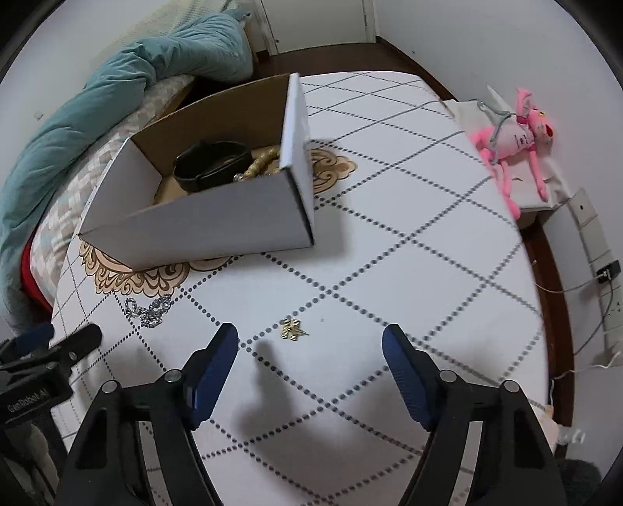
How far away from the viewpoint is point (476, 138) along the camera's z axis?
0.463 m

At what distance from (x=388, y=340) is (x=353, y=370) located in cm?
3.6

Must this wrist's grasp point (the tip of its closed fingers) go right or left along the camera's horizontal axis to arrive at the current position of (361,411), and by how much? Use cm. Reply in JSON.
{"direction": "right", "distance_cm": 2.8}

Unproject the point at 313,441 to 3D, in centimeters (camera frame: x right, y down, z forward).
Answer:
(0.2, 10.1, 11.1)

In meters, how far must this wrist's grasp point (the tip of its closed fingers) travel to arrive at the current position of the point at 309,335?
0.009

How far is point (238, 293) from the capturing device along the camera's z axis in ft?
0.511

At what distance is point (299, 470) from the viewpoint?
10.3 centimetres

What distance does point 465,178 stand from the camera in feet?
0.523

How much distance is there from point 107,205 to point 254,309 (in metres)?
0.164

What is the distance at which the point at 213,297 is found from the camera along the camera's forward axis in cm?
15.8

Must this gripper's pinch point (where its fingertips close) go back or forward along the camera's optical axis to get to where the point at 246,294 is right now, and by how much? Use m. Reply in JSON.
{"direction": "forward", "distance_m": 0.026}

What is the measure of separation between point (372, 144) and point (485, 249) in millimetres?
129

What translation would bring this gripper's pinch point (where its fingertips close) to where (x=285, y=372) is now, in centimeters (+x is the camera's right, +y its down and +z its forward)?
(-1.5, 2.6, 0.1)

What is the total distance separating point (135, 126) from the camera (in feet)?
1.310

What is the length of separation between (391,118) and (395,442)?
10.73 inches

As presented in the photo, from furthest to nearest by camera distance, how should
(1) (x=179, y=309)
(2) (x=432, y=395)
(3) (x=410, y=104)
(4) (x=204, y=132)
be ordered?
(3) (x=410, y=104)
(4) (x=204, y=132)
(1) (x=179, y=309)
(2) (x=432, y=395)

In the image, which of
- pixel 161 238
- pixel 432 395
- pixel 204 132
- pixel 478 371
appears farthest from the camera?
pixel 204 132

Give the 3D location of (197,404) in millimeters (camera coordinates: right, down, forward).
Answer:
(-36, 45, 62)

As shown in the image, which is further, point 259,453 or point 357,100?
point 357,100

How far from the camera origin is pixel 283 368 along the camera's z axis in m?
0.132

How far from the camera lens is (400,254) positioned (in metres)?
0.146

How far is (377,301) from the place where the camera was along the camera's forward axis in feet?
0.452

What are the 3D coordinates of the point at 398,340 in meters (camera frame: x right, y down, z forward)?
(0.037, 0.031, 0.091)

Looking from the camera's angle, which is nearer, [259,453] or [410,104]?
[259,453]

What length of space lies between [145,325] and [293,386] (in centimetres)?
13.1

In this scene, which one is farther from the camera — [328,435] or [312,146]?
[312,146]
